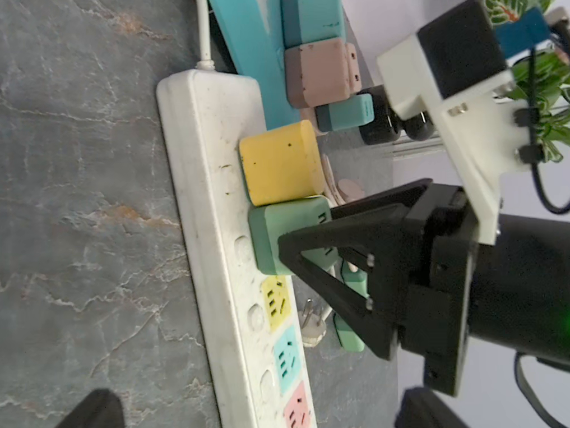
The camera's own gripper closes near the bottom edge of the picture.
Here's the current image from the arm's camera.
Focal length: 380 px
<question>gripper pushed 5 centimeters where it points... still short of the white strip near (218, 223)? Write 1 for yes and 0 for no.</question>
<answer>1</answer>
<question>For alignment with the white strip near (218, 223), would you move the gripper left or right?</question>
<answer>left</answer>
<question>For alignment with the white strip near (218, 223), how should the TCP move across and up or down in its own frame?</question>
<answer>left by 2.0 centimeters; down by 2.2 centimeters</answer>
